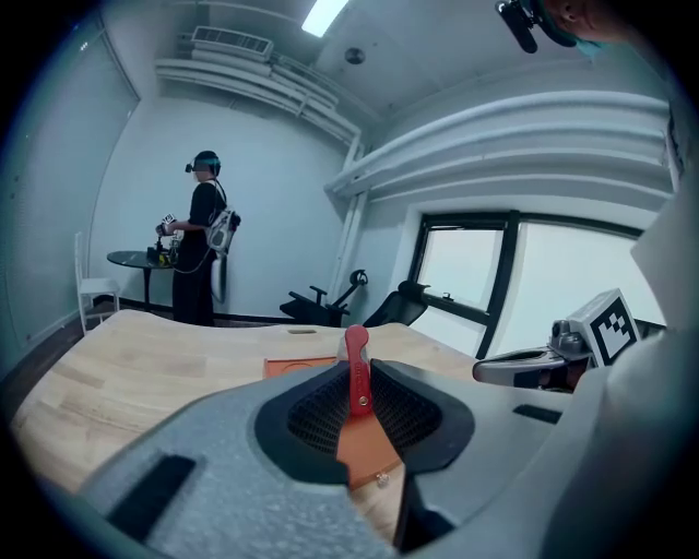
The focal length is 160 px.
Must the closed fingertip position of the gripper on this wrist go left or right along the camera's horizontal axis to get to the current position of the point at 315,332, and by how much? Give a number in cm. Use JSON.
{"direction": "left", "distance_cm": 16.2}

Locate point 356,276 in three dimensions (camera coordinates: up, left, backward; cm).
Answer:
(2.0, -3.3, -159.2)

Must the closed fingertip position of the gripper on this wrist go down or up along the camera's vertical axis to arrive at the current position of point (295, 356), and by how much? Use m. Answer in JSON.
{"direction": "down", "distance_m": 0.176}

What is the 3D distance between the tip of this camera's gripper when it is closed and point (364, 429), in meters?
0.272

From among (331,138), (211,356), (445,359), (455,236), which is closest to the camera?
(211,356)

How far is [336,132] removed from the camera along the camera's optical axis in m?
1.702

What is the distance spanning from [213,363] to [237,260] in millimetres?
1710

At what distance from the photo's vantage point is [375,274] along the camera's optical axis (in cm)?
179.5

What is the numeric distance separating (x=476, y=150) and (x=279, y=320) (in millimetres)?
2603

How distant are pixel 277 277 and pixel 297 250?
1.391 feet

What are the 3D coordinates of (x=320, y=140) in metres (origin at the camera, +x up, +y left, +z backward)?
(1.925, 0.452, -1.873)

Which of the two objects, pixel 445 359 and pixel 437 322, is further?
pixel 437 322

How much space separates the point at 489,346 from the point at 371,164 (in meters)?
1.804

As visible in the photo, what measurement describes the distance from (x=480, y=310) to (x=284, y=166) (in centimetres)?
255.6

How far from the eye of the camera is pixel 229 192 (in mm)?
1444

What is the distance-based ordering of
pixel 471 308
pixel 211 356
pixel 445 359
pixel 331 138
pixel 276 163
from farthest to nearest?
pixel 331 138 → pixel 276 163 → pixel 471 308 → pixel 445 359 → pixel 211 356

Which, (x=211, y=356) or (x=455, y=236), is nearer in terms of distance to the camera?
(x=211, y=356)

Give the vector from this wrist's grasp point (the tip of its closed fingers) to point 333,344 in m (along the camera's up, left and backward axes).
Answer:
(-0.189, 0.080, -0.472)

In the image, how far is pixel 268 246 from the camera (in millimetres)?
1813

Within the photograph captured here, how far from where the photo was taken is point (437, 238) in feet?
5.209

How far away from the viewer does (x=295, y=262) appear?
80.06 inches

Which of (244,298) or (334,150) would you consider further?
(334,150)

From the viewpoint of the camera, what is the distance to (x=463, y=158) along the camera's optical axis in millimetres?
943

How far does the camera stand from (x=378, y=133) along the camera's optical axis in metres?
1.961

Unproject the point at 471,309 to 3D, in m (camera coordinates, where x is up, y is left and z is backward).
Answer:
(-0.254, -0.973, -1.183)

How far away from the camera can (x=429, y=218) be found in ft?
5.358

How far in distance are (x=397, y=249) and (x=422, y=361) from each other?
3.960 ft
